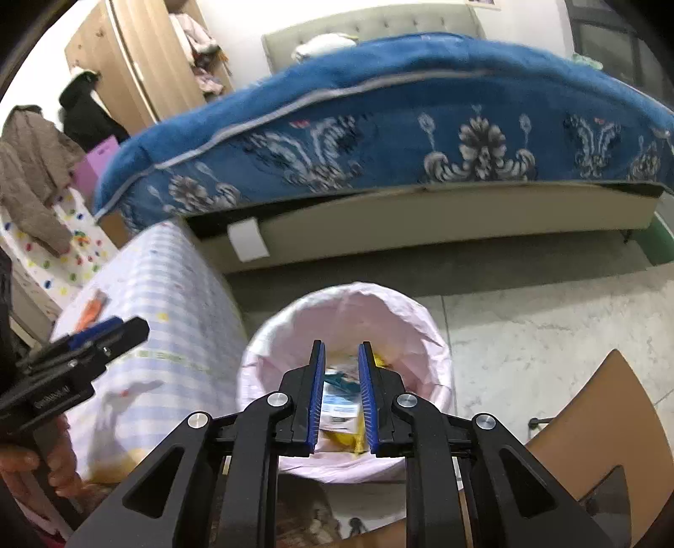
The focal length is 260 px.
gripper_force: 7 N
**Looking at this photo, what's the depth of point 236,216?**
about 551 mm

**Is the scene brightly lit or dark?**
Brightly lit

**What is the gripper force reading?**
The gripper force reading is 7 N.

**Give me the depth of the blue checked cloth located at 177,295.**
about 335 mm

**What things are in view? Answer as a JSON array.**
["bed", "bedspread", "lined bin", "checked cloth", "hanging clothes", "wardrobe", "gripper", "hand", "tiled floor"]

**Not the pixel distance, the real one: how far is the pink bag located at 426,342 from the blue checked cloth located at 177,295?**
about 356 mm

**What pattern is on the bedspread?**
Ornate pale floral motifs

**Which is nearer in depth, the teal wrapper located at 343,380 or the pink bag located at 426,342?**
the pink bag

